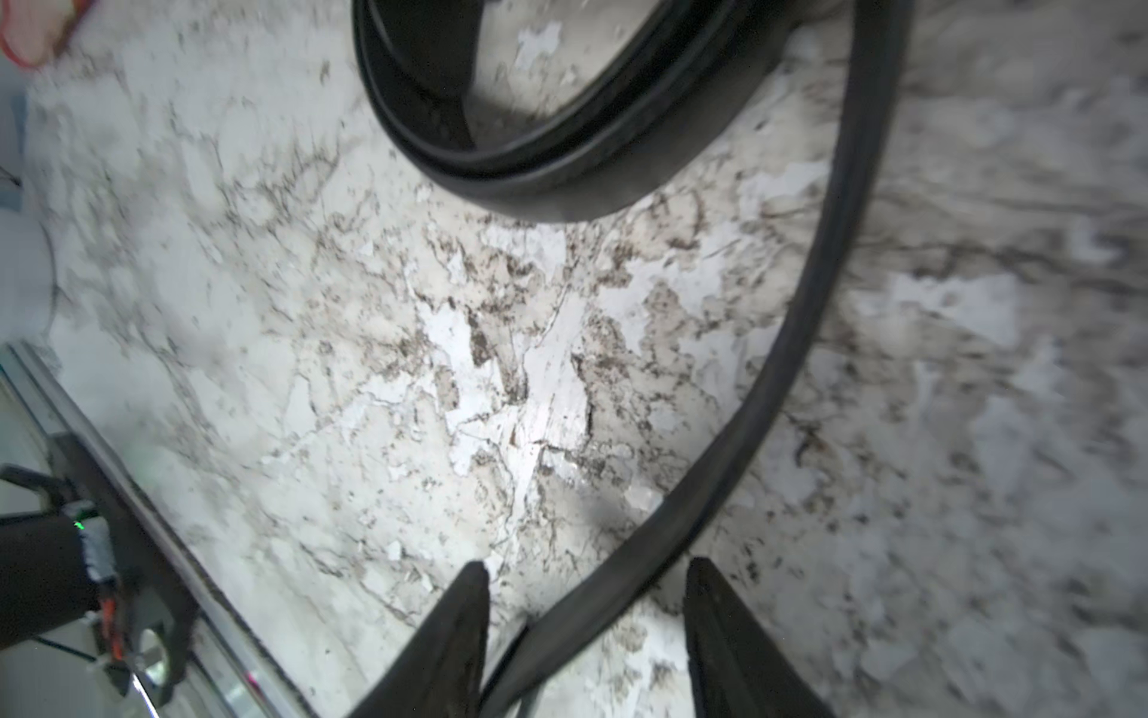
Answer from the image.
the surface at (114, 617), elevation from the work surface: 1 inch
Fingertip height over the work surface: 1 inch
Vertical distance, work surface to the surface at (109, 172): 0 inches
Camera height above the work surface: 4 inches
